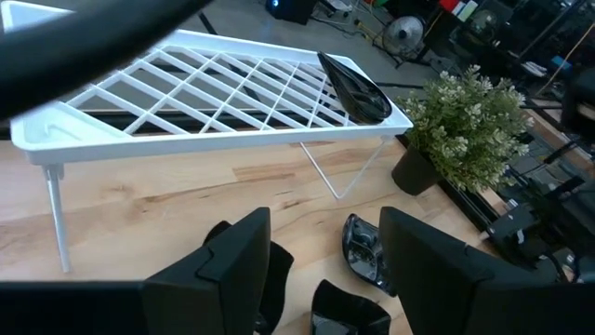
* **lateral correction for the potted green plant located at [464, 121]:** right
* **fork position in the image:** Fork not visible.
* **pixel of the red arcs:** No red arcs in view.
